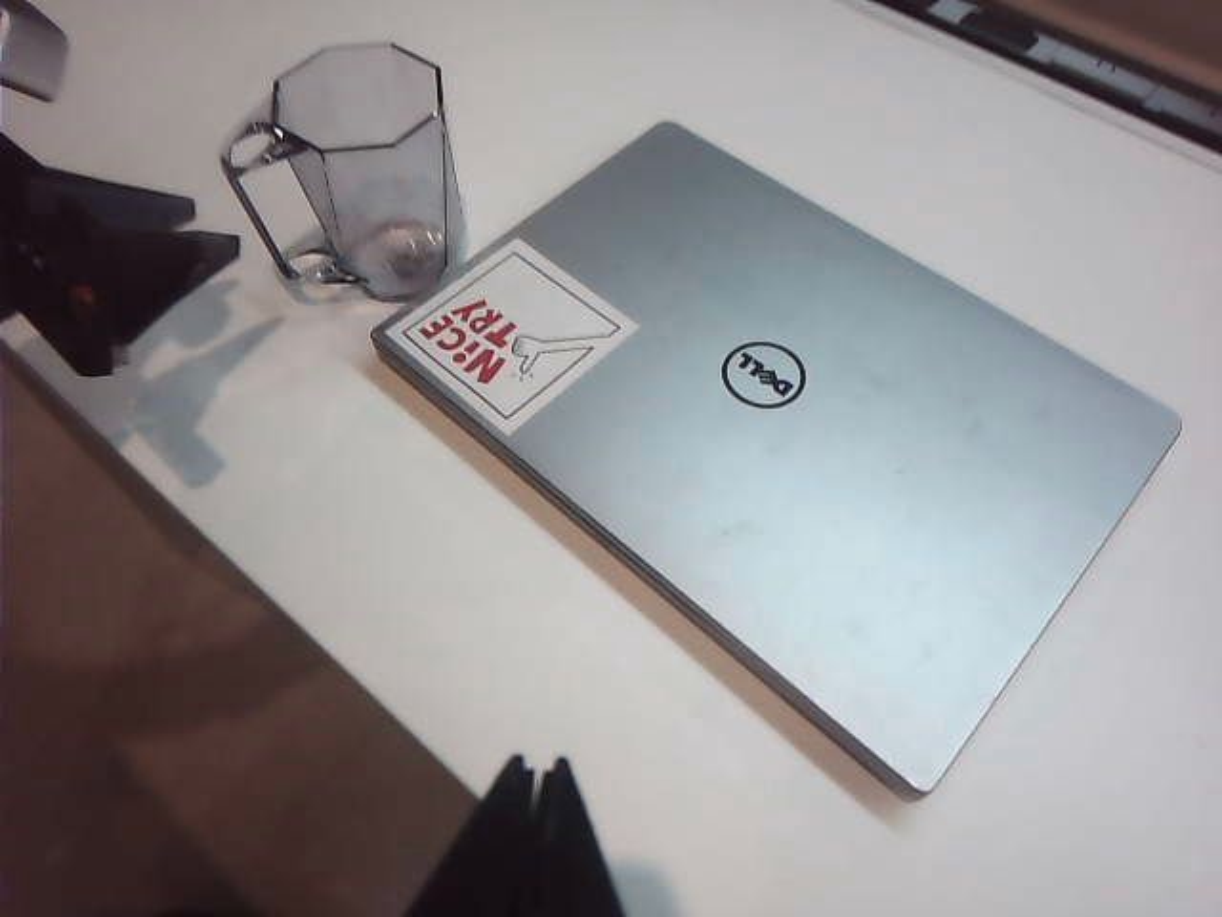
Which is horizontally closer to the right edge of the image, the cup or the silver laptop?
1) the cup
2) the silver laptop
2

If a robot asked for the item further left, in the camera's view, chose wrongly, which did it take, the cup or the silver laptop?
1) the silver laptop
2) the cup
1

